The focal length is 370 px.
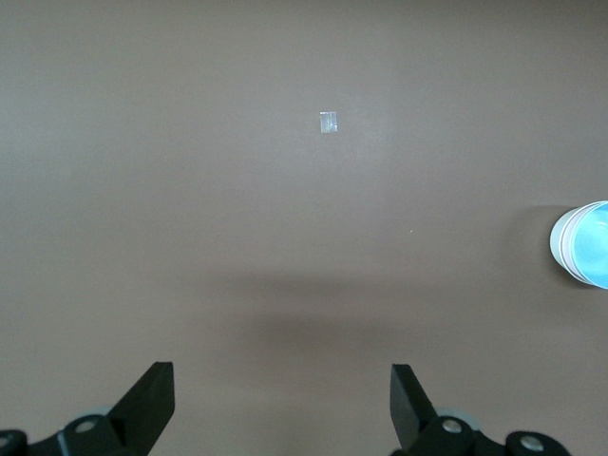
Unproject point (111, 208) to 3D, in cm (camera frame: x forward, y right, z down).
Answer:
(58.6, -31.3, -3.8)

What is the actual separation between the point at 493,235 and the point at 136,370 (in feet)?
2.014

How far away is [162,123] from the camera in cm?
56.6

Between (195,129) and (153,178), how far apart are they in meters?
0.101

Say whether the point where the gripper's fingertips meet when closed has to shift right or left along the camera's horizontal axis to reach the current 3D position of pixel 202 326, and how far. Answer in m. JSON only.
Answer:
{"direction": "left", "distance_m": 0.159}

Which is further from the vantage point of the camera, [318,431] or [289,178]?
[318,431]

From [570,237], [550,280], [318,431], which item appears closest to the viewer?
[570,237]

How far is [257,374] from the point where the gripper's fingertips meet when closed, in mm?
472

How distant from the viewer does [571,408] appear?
1.870 feet

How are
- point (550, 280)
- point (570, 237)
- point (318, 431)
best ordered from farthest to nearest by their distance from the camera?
point (318, 431) > point (550, 280) > point (570, 237)

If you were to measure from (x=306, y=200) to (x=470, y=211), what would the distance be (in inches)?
9.74

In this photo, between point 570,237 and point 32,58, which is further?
point 32,58

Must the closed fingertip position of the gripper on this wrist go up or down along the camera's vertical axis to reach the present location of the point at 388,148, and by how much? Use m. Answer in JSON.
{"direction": "up", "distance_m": 0.187}

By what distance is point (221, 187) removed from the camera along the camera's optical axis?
22.46 inches

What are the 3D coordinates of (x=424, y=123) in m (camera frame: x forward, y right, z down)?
(0.541, 0.173, -0.161)

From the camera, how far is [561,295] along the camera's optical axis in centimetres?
55.4

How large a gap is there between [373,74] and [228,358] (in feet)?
1.630

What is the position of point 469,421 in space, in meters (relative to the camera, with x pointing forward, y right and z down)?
(0.585, 0.261, 0.304)

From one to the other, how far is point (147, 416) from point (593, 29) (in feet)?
2.266

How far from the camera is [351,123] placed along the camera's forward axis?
54.8cm

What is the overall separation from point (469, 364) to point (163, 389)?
552 millimetres

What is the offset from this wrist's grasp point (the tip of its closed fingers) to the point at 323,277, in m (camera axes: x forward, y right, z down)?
(0.411, 0.036, 0.009)

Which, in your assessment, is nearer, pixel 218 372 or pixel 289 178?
pixel 289 178

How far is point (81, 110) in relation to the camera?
22.54 inches

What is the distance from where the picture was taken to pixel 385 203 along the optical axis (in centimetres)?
55.7

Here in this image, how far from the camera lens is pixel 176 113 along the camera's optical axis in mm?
563

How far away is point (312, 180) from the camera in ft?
1.838
